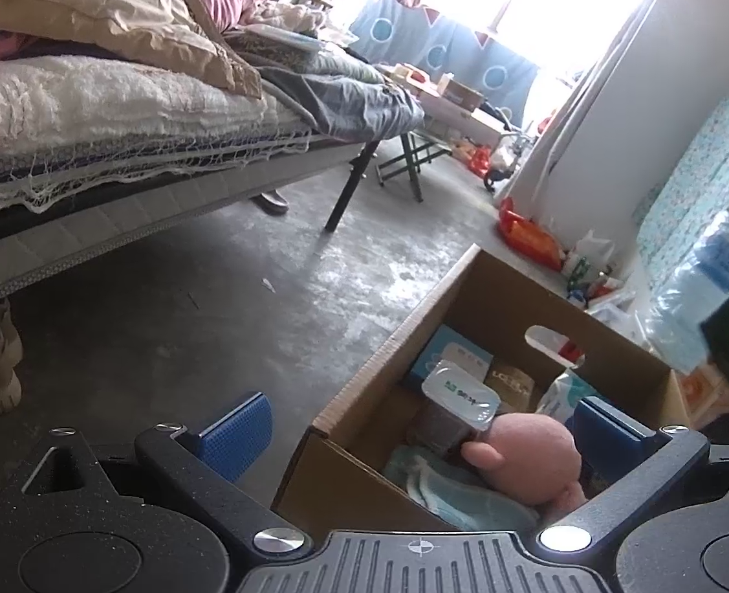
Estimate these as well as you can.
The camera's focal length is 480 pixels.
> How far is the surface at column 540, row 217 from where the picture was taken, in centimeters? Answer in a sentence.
Measured from the camera, the surface at column 540, row 217 is 250.1cm away.
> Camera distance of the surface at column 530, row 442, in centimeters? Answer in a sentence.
The distance between the lens and the surface at column 530, row 442 is 33.6cm.
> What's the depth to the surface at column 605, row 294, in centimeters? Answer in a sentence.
The surface at column 605, row 294 has a depth from the camera of 208.2cm.
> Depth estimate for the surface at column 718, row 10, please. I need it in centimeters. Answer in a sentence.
The surface at column 718, row 10 appears at a camera distance of 170.5cm.
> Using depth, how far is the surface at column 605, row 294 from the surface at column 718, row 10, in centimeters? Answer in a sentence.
Between the surface at column 605, row 294 and the surface at column 718, row 10, the distance is 169.5cm.
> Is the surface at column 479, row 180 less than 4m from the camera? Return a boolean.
True
